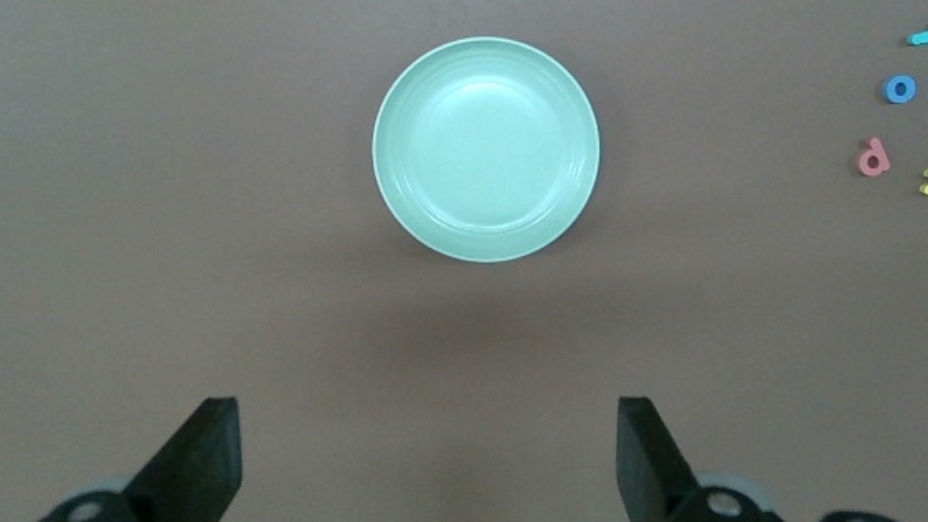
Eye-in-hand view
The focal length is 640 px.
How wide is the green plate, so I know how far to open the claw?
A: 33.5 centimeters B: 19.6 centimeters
B
